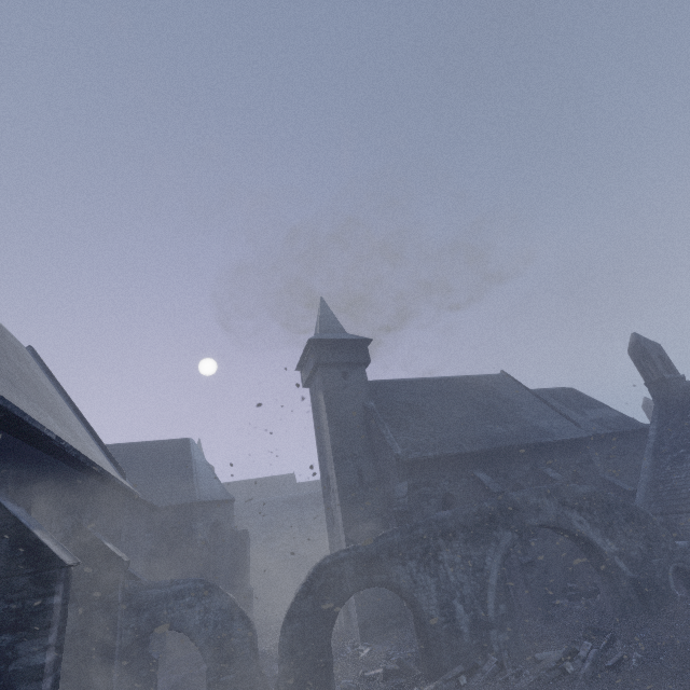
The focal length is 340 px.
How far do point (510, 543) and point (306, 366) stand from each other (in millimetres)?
14794

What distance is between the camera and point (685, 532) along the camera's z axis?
16297 mm

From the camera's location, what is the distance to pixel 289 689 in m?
9.42

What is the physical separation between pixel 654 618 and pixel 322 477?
49.3 ft

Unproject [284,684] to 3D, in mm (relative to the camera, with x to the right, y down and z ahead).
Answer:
(-1670, 9298, 9461)

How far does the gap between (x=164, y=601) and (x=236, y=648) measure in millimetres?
2627

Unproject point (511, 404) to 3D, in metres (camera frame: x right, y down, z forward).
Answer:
(11.33, 4.07, 23.47)

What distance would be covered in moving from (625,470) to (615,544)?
10.9 meters

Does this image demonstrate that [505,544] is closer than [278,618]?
Yes

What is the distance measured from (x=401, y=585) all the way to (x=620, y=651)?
619 centimetres

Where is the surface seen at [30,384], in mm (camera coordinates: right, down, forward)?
(-8974, 1124, 9852)

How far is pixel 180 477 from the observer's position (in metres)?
22.3

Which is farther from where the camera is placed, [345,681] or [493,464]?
[493,464]

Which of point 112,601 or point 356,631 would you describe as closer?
point 112,601

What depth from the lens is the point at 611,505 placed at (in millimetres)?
13984

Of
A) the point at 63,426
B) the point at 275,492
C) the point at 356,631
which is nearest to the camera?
the point at 63,426

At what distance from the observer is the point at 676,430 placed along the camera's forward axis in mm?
19500

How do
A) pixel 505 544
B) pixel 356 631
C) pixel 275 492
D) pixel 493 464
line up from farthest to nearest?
pixel 275 492
pixel 493 464
pixel 356 631
pixel 505 544

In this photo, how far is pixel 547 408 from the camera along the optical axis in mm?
23688

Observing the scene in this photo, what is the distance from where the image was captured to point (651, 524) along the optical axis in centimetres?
1393

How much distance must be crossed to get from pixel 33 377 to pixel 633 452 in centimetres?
3146

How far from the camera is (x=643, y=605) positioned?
12258 mm

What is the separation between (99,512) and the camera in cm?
1025
